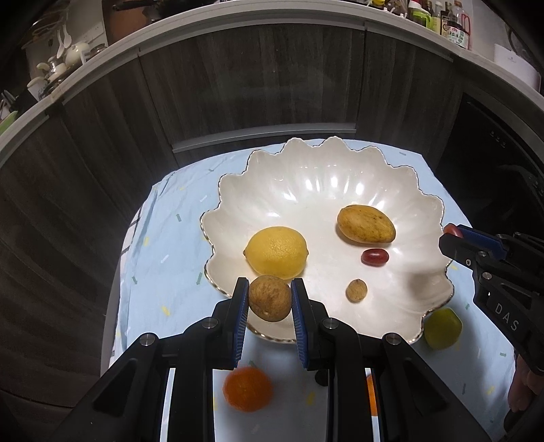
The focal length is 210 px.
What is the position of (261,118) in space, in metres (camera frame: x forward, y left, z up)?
(0.532, 0.024, 0.321)

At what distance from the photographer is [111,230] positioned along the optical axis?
69.3cm

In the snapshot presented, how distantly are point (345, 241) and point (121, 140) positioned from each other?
2.276ft

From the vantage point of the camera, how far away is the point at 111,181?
24.41 inches

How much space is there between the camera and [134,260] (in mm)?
251

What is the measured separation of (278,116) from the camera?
532 mm

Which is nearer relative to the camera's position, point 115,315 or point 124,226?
point 115,315

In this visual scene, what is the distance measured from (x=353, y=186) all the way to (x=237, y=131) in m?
0.415

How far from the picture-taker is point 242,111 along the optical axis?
19.96 inches

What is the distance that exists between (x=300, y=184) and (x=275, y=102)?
35.2cm

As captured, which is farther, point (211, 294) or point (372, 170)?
point (372, 170)

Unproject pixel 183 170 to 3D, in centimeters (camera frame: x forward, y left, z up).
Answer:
(36.8, 16.5, 11.8)

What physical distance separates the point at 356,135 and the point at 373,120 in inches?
3.23

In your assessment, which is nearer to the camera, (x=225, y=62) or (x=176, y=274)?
(x=176, y=274)

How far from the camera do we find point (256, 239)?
0.203m

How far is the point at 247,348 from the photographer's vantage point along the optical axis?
189 millimetres

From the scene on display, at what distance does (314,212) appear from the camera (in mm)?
279

